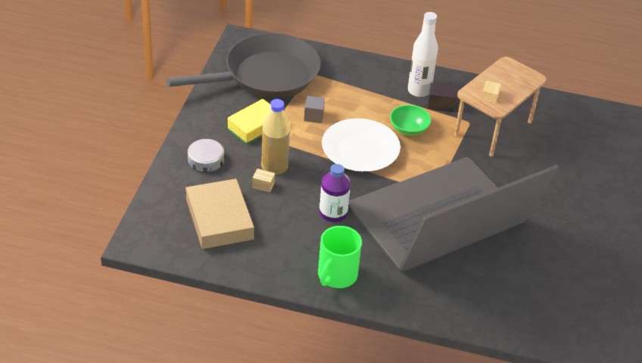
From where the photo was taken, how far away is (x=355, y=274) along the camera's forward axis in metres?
2.44

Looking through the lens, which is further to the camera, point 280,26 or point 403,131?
point 280,26

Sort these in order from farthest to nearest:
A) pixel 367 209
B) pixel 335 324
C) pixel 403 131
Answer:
pixel 335 324, pixel 403 131, pixel 367 209

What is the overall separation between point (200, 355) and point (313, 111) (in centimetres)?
94.9

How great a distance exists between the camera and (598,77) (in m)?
4.43

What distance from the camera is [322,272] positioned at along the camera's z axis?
7.794 feet

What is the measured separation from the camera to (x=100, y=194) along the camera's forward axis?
3821mm

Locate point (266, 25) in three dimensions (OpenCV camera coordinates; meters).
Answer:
(-0.218, -0.621, 4.553)

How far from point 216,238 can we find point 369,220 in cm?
34.7

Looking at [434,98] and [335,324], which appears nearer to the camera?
[434,98]

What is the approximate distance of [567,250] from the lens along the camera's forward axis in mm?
2560

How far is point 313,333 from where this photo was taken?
345.1cm

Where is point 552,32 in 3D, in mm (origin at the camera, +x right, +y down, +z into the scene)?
(933, -600, 4626)

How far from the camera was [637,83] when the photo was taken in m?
4.42

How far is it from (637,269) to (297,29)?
2.31 meters

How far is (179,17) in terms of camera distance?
4557mm

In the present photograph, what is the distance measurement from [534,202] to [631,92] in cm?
200.7
